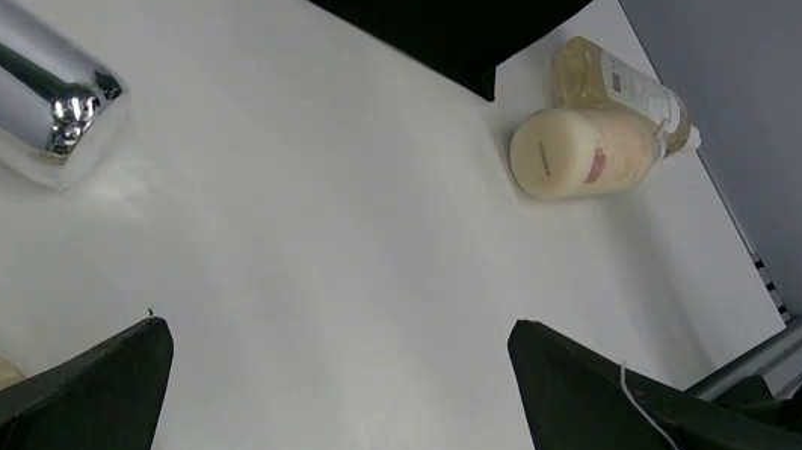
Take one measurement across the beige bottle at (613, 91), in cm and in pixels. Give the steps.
Real size: about 17.3 cm
Endpoints: (553, 64), (695, 128)
Size in pixels = sqrt((695 - 553)^2 + (128 - 64)^2) = 156 px
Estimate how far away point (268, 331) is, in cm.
36.9
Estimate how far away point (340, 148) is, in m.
0.448
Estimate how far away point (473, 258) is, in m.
0.474
